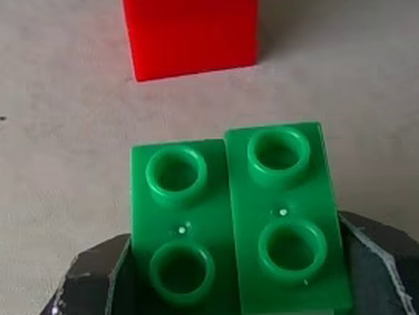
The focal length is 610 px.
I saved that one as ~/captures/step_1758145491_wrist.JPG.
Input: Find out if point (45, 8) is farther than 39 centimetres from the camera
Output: no
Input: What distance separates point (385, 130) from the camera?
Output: 14.5 centimetres
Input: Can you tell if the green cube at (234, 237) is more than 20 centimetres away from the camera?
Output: no
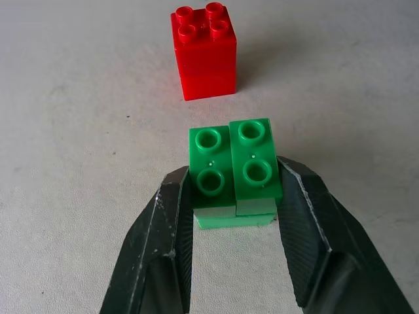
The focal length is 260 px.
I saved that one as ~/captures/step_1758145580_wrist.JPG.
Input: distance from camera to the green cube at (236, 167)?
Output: 9.6 centimetres
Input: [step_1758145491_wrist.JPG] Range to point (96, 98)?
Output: 15.5 centimetres
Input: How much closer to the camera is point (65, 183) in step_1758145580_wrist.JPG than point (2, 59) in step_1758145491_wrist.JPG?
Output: 2.9 centimetres
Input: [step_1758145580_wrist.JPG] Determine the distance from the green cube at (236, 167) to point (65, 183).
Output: 9.5 centimetres
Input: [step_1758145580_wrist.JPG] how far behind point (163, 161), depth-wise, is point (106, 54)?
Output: 4.7 centimetres
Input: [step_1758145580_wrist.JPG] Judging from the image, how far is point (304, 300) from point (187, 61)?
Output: 11.4 centimetres
